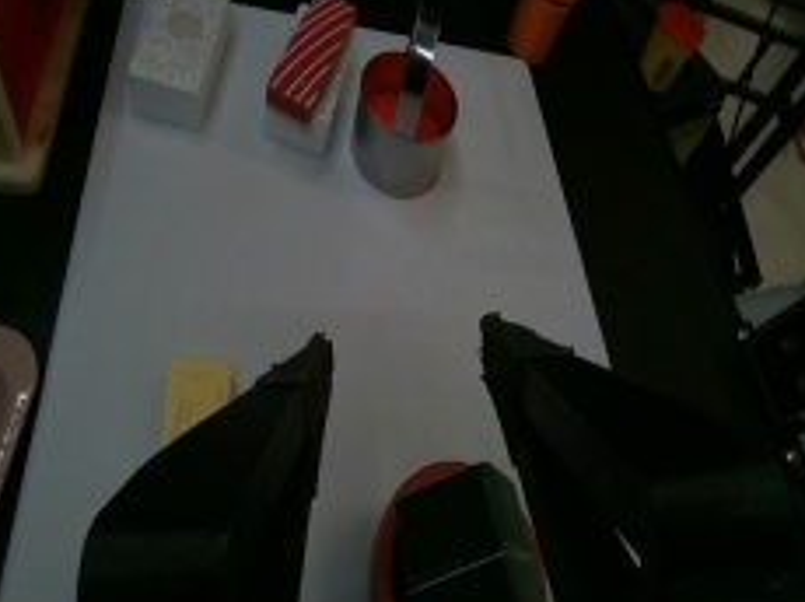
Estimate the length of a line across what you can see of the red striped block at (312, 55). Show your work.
Real size ≈ 2.8 cm
Opposite edges: (288, 44), (335, 67)
Size in the image = √((335 - 288)² + (67 - 44)²) = 52 px
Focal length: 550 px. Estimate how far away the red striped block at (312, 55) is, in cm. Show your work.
Distance from the camera = focal length × real size / size in the image = 550 × 2.8 / 52 = 29.6 cm
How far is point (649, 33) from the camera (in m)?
0.911
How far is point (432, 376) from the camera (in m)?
0.278
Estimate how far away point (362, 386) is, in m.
0.266
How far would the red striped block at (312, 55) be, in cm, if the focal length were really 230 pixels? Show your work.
Distance from the camera = focal length × real size / size in the image = 230 × 2.8 / 52 = 12.4 cm
